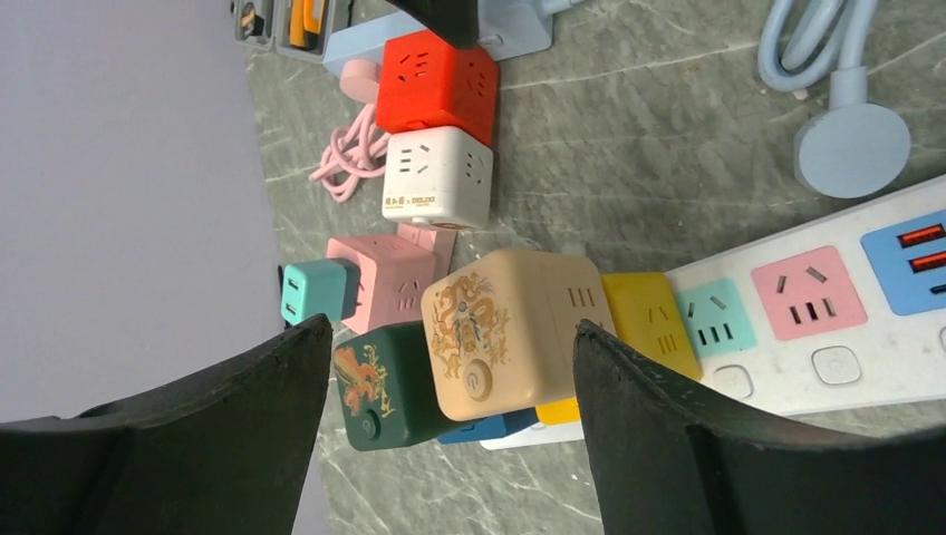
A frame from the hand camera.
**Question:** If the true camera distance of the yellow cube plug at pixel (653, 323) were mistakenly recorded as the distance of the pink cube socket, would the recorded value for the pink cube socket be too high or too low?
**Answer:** Too low.

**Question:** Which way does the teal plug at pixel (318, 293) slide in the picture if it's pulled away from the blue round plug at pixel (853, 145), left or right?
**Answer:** Left.

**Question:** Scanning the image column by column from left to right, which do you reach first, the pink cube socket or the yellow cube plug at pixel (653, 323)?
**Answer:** The pink cube socket.

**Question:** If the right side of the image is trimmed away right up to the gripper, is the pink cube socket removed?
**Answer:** No.

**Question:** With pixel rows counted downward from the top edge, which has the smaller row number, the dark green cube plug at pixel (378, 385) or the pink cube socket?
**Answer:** The pink cube socket.

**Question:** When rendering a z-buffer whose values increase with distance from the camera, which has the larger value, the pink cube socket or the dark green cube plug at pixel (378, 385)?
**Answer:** The pink cube socket.

